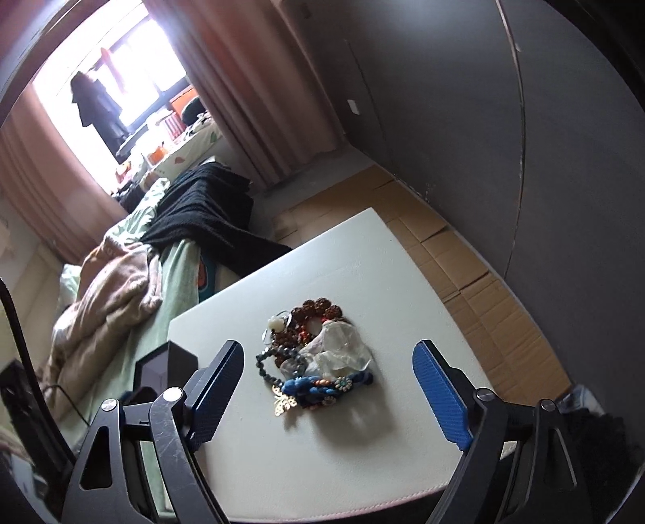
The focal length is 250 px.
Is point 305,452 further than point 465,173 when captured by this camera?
No

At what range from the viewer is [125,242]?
2.132ft

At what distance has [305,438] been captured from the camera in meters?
0.208

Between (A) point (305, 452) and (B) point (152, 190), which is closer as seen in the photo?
(A) point (305, 452)

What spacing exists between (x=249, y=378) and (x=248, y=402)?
0.104 ft

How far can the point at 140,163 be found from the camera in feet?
5.453

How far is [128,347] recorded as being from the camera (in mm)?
436

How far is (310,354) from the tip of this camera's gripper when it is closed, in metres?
0.114

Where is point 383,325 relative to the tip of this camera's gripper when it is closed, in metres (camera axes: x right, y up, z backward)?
(0.058, -0.013, -0.121)

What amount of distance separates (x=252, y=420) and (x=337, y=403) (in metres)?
0.106

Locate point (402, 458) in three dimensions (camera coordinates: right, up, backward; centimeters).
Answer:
(6.4, -15.3, -16.3)

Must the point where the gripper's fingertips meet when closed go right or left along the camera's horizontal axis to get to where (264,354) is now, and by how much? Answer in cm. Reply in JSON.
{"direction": "left", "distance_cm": 7.1}

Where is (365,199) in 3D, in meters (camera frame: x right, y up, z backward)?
(0.189, 0.368, -1.137)

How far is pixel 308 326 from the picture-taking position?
0.947 feet

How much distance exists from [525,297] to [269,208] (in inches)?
55.00

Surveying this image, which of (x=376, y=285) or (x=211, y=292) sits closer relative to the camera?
(x=376, y=285)

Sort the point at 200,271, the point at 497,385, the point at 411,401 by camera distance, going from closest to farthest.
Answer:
the point at 411,401 → the point at 497,385 → the point at 200,271

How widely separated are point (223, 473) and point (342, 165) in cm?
155.1

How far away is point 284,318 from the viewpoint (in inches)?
11.03

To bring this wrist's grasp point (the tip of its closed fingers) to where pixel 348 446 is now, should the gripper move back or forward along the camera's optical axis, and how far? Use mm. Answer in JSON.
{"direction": "forward", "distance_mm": 59}

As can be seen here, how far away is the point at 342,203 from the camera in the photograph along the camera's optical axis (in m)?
1.195

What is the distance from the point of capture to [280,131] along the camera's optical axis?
4.471 feet

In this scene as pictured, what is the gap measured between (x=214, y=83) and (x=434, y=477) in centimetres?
169.0

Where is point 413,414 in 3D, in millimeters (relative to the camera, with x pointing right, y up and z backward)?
(76, -120, -183)

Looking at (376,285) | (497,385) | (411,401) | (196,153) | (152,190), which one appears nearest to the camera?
(411,401)

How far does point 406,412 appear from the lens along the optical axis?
0.612 ft

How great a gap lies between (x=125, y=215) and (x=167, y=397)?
2.055 meters
